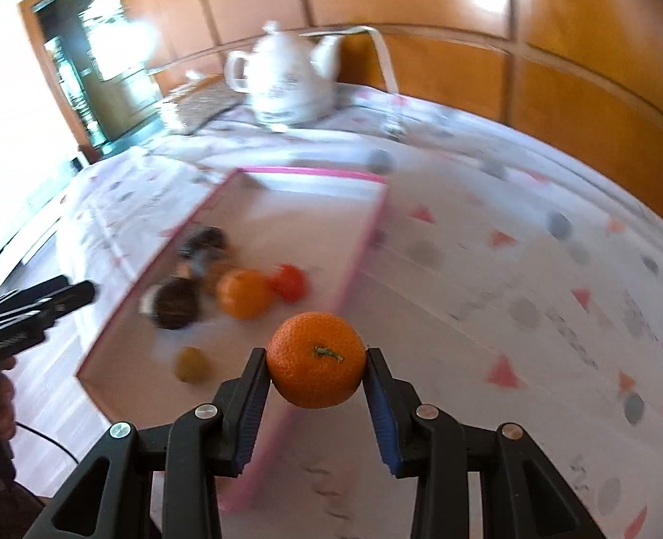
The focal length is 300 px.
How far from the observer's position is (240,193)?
341 mm

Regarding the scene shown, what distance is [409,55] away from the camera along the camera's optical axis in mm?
371

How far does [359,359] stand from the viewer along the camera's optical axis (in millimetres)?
108

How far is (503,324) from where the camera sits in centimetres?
20.2

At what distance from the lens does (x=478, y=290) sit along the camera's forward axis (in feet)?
0.733

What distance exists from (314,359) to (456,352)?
136 millimetres

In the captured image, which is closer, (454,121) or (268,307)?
(268,307)

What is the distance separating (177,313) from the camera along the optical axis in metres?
0.208

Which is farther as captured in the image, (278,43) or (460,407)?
(278,43)

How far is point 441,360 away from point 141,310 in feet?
0.882

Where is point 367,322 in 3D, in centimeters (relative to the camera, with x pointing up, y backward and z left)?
(-3.9, -21.6, -2.7)

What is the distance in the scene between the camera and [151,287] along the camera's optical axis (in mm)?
251

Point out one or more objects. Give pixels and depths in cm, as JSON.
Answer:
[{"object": "small yellowish fruit", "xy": [193, 364], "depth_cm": 18.2}]

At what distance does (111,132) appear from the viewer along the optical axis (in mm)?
2920

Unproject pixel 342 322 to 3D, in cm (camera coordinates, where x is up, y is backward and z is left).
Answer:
(-2.1, -11.5, -0.4)

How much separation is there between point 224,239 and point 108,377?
0.176 meters

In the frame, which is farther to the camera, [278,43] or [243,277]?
[278,43]

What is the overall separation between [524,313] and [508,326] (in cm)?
2.3
